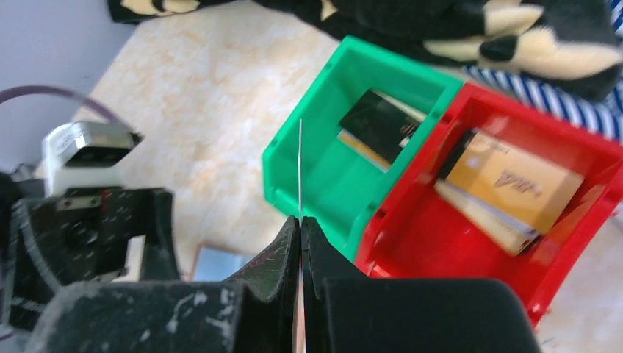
the surface at (503, 176) distance to camera: 26.4cm
the surface at (461, 165) observed depth: 27.8cm
depth separation the surface at (181, 178) to the surface at (202, 25): 7.7cm
point-to-point distance the surface at (461, 165)–the surface at (181, 178): 35.2cm
the surface at (249, 140) depth: 41.3cm
the surface at (466, 213) depth value: 27.5cm
viewer distance to the surface at (328, 253): 9.7cm
